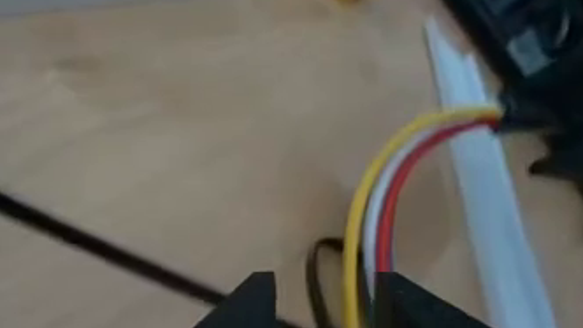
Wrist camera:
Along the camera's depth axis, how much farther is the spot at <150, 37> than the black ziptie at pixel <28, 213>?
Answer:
57 millimeters
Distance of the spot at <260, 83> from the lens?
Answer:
199 millimeters
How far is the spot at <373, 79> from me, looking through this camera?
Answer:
269 millimeters
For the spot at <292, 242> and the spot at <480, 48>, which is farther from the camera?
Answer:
the spot at <480, 48>
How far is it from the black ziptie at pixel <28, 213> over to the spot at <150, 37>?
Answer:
75 millimeters
